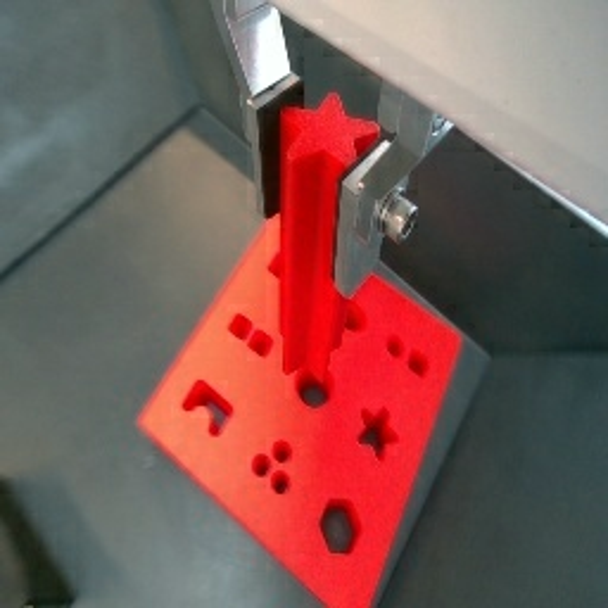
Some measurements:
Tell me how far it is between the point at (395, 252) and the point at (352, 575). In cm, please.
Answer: 27.9 cm
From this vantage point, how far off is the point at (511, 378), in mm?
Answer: 389 mm
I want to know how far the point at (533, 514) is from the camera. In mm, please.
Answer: 297 mm
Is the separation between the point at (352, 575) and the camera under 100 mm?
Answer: no
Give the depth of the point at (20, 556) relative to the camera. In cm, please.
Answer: 29.5 cm
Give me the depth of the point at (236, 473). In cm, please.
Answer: 32.2 cm
